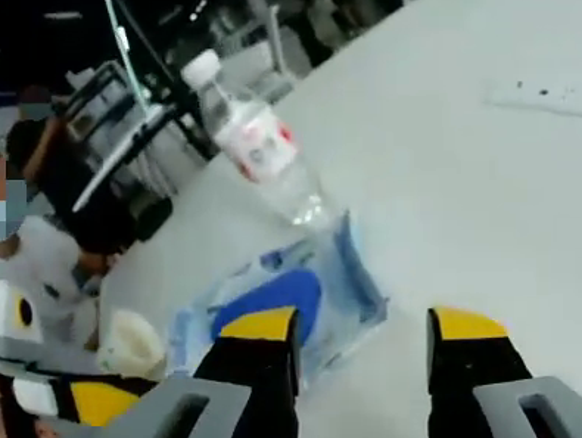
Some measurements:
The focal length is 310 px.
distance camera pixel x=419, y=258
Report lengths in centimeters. 19.9 centimeters
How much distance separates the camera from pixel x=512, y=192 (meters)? 0.179 meters
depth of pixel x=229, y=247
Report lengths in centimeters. 35.0 centimeters
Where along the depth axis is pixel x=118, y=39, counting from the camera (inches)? 16.9 inches
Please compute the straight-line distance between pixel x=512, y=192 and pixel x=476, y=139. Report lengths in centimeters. 7.4 centimeters
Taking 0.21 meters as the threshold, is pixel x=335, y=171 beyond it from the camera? yes
